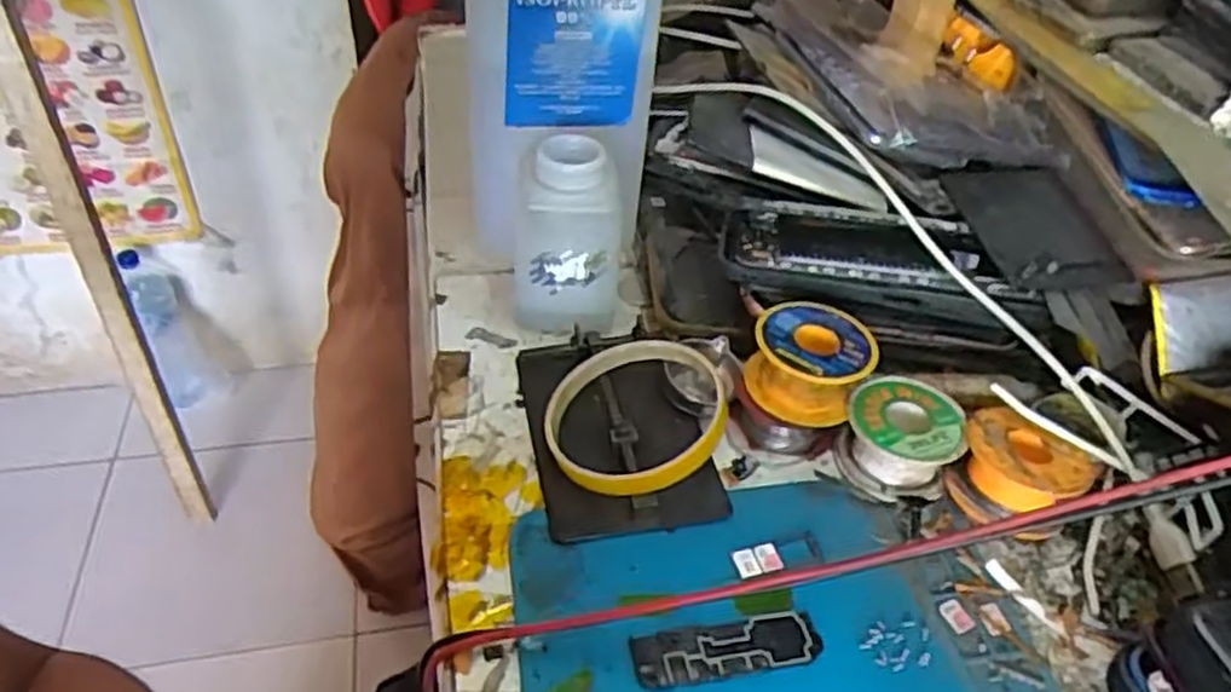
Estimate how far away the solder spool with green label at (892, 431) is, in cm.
40.5
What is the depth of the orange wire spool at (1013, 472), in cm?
38.6
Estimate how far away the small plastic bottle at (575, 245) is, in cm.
44.6
